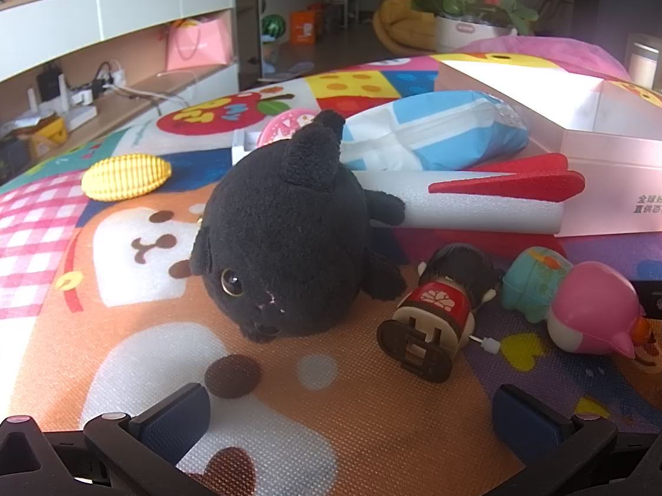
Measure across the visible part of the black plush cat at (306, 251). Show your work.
Actual size ≈ 7.1 cm
Endpoints: (241, 159), (348, 309)
Apparent size = sqrt((348 - 241)^2 + (309 - 159)^2) = 184 px
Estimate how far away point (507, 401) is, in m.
0.13
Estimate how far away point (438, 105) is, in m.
0.20
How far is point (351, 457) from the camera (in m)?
0.14
